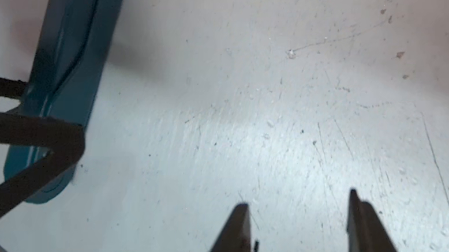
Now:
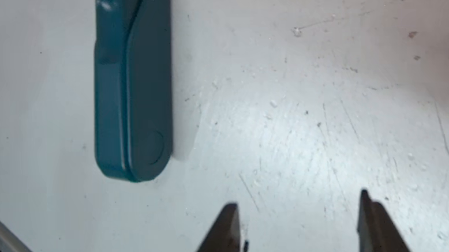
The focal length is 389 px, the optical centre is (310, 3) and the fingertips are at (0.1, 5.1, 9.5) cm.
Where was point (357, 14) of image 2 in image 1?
[348, 36]
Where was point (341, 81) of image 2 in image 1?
[334, 100]
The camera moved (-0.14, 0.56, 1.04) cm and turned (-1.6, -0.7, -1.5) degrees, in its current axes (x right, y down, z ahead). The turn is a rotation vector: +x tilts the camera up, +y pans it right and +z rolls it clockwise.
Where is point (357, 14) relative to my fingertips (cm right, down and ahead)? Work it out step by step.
In image 1: (348, 36)
Lens distortion: small, but non-square pixels can throw off triangulation
Depth ~ 18.5 cm
Right of the camera = (x - centre x) * depth / focal length = (357 - 310) * 18.5 / 389 = 2.2 cm
Down from the camera = (y - centre y) * depth / focal length = (14 - 3) * 18.5 / 389 = 0.5 cm
From the fingertips = (right, down, depth) - fingertips = (2.2, 0.5, 18.5) - (0.1, 5.1, 9.5) = (2.1, -4.6, 9.0) cm
Between the fingers? no
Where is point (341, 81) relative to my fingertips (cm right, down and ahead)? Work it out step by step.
In image 1: (334, 100)
Lens distortion: small
With the camera's turn undone = (334, 100) rotated by (1.6, 0.7, 1.5) degrees = (336, 89)
Shift in y = 89 - 81 = 8 px, too small to triangulate
Depth ~ 18.8 cm
Right of the camera ~ 1.5 cm
Down from the camera ~ 3.5 cm
From the fingertips = (right, down, depth) - fingertips = (1.5, 3.5, 18.8) - (0.1, 5.1, 9.5) = (1.4, -1.6, 9.3) cm
Between the fingers? no
